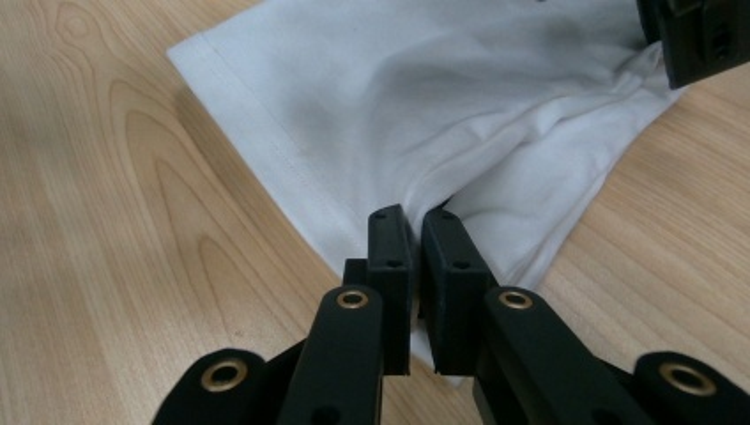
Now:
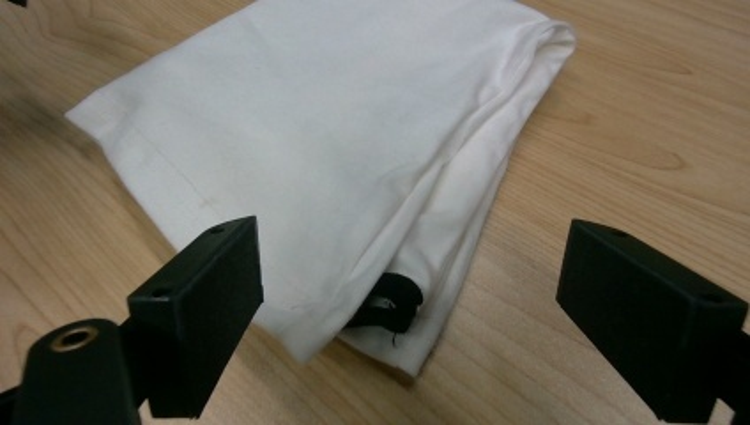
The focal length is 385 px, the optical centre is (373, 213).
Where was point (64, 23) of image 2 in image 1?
out of view
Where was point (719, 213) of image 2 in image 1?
out of view
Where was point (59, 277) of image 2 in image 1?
[235, 198]
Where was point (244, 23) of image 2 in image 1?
out of view
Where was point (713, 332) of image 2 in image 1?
on the gripper
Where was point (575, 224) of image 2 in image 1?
on the gripper
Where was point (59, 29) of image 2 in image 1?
out of view
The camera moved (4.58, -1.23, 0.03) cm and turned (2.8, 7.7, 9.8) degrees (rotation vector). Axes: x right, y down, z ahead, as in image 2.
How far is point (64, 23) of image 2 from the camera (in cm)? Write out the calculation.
Match in image 1: out of view, so can't triangulate
Estimated depth ≈ 24.3 cm
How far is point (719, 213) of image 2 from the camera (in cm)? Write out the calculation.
Match in image 1: out of view, so can't triangulate
Estimated depth ≈ 15.2 cm
